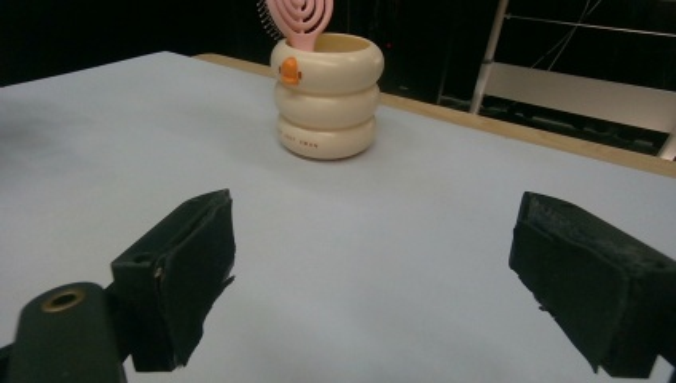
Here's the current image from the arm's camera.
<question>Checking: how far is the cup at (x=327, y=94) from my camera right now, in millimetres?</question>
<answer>293 mm.</answer>
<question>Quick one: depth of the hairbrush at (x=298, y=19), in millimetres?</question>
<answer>291 mm.</answer>
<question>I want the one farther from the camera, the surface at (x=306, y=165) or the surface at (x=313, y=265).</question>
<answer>The surface at (x=306, y=165).</answer>
